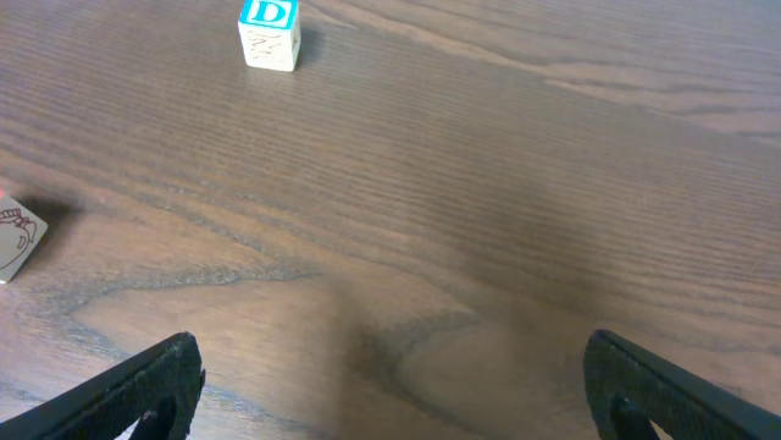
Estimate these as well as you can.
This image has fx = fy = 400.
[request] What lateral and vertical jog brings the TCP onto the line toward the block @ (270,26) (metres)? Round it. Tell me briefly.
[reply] Approximately 0.07 m left and 0.08 m up.
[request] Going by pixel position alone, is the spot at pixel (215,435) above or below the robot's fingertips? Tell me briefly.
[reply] The spot at pixel (215,435) appears below the robot's fingertips in the camera image.
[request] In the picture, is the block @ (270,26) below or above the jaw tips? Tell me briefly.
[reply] In the picture, the block @ (270,26) is above the jaw tips.
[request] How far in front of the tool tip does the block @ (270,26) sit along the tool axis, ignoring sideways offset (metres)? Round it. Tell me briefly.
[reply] Close to 0.17 m.
